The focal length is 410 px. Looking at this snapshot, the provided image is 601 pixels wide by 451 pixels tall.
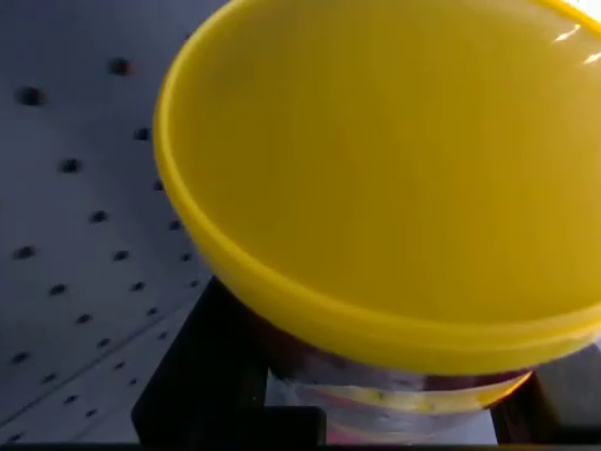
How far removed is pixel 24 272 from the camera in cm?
16.4

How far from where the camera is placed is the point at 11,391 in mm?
201

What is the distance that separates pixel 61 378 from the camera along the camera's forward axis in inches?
8.57

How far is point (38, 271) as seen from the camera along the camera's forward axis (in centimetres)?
16.9

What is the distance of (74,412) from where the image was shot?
0.235m

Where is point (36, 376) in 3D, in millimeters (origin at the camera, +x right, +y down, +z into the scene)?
(-125, 73, 205)

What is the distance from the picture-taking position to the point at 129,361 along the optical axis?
24.5cm

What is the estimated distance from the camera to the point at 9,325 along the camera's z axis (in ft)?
0.578

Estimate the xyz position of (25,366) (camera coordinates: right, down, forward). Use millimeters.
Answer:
(-125, 65, 197)

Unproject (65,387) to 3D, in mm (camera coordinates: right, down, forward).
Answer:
(-121, 84, 221)

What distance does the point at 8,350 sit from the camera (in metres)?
0.184

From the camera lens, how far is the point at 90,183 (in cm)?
16.0
